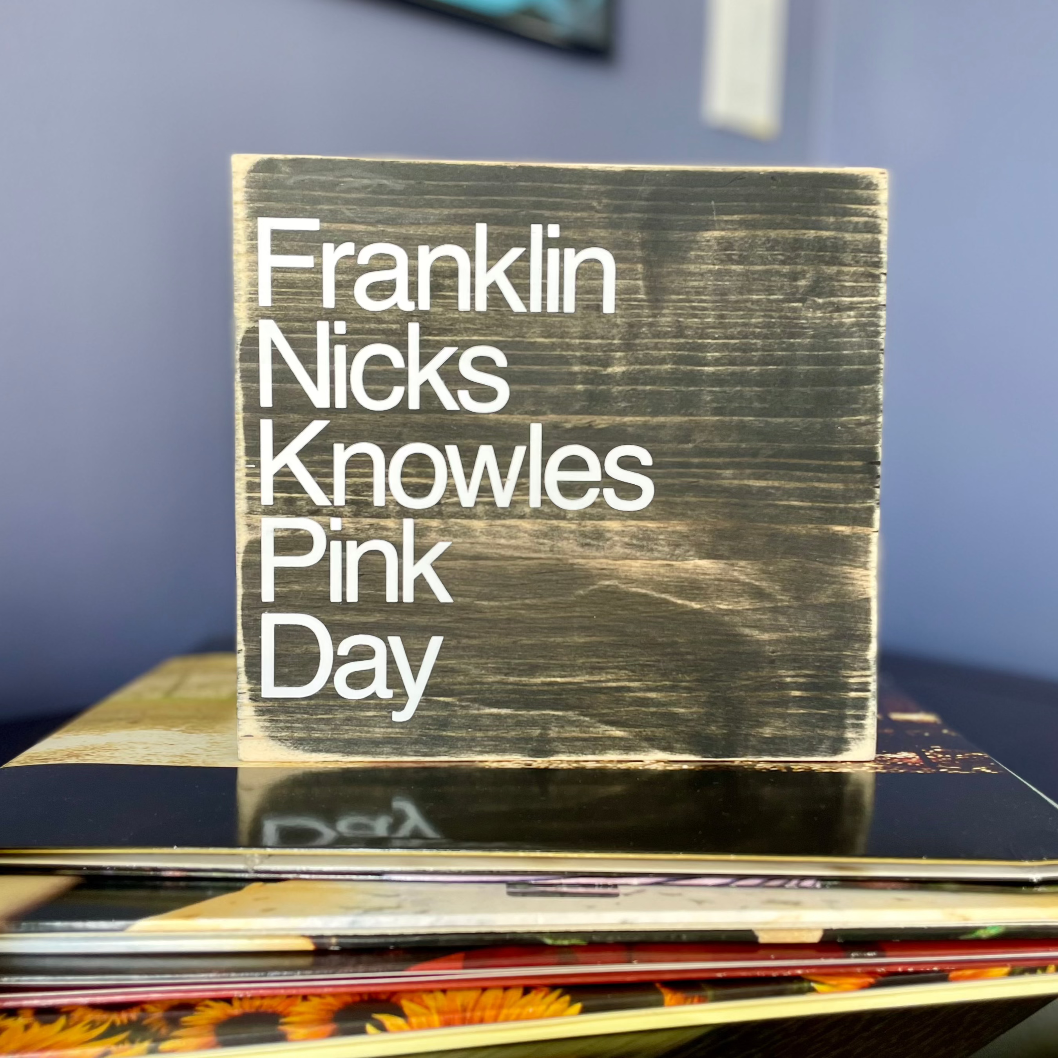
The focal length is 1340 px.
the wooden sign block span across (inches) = 7.2
